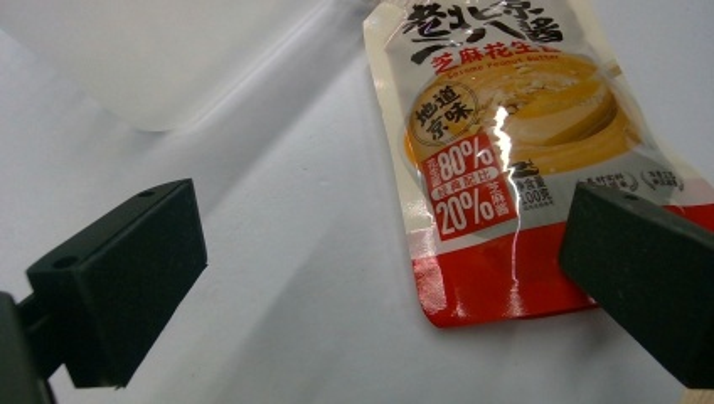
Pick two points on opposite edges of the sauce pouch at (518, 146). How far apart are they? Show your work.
Real span ≈ 8.4 cm
Opposite edges: (397, 172), (642, 121)
Apparent span = √((642 − 397)² + (172 − 121)²) = 250 px
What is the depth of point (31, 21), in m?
0.112
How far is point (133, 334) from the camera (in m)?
0.066
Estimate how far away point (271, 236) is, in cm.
13.5
